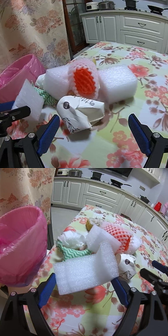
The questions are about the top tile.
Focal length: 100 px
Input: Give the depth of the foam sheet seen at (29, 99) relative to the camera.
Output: 14 cm.
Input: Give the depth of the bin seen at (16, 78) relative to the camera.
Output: 22 cm.
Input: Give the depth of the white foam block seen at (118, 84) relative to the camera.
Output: 17 cm.
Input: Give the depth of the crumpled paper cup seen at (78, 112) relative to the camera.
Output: 15 cm.
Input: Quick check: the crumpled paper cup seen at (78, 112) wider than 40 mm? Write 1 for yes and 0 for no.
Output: 1
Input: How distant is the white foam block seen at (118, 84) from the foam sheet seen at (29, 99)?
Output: 17 cm.
